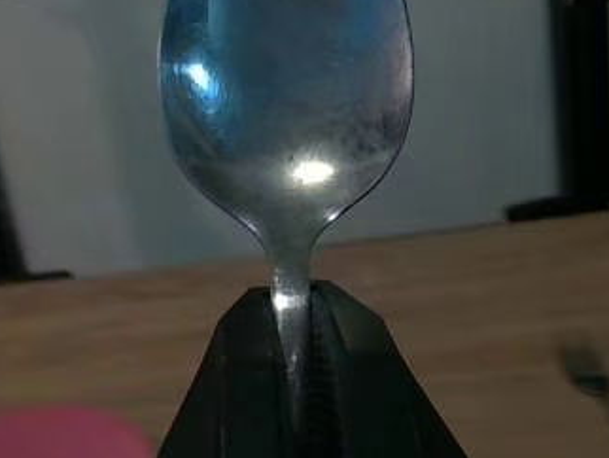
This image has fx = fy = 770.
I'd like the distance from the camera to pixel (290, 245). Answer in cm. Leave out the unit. 11.3
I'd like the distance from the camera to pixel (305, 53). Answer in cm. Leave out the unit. 11.9
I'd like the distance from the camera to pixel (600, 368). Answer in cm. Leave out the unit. 47.5
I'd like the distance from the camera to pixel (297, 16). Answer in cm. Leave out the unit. 12.0
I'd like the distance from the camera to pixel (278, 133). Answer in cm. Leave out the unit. 11.7
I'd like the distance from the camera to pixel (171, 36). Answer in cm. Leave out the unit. 12.6
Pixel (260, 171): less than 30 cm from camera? yes
